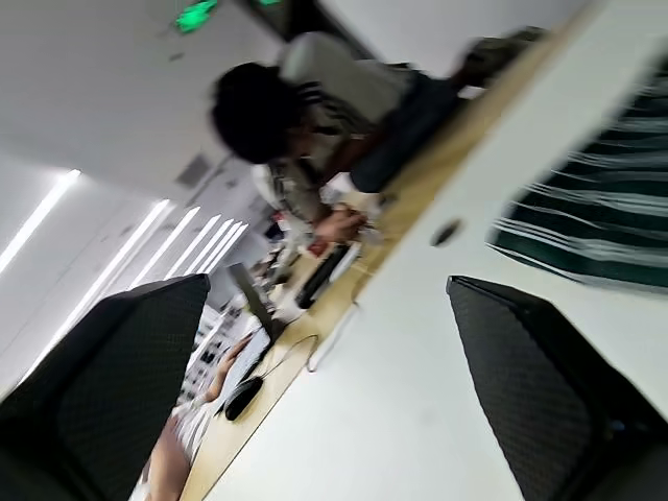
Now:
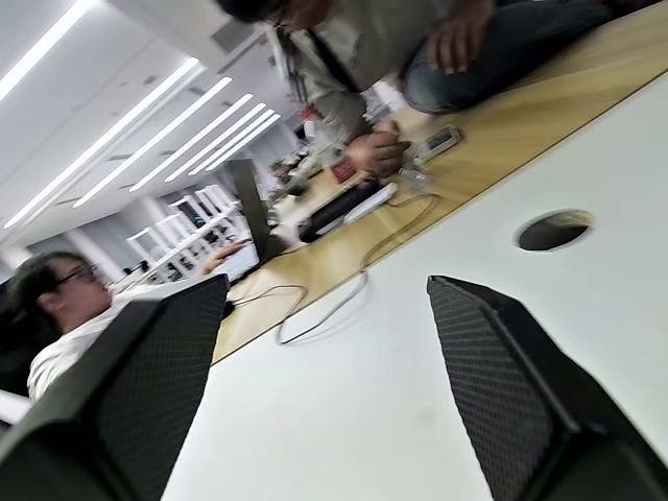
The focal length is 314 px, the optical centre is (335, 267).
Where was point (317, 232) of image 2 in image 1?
[311, 297]
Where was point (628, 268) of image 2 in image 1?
[478, 234]
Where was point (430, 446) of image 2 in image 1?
[411, 355]
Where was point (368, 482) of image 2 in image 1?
[386, 389]
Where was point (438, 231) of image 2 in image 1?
[393, 258]
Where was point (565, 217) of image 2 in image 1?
[449, 223]
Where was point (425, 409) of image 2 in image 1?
[405, 343]
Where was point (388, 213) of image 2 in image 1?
[360, 262]
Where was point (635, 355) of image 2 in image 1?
[484, 268]
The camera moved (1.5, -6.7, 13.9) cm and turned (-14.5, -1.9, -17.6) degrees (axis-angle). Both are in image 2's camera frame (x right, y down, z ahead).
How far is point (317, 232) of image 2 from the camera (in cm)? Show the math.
Match in image 1: (311, 297)
Lens distortion: small
With the camera's turn undone = (311, 297) rotated by (14.5, 1.9, 17.6) degrees = (325, 211)
Parallax in y = 211 - 232 = -21 px
Pixels from centre = 211 - 267 = -56 px
Depth = (focal length · move down - pixels from centre · move ahead) / parallax = (314 · (-6.7) - (-56) · 13.9) / (-21) = (-2103.8 - (-778.4)) / (-21) = -1325.4 / (-21) = 63.1 cm
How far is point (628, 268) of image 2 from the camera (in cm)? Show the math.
Match in image 1: (478, 234)
Lens distortion: small
With the camera's turn undone = (478, 234) rotated by (14.5, 1.9, 17.6) degrees = (513, 200)
Parallax in x = 513 - 628 = -115 px
Pixels from centre = 513 - 335 = 178 px
Depth = (focal length · move right - pixels from centre · move ahead) / parallax = (314 · 1.5 - 178 · 13.9) / (-115) = (471 - 2474.2) / (-115) = -2003.2 / (-115) = 17.4 cm
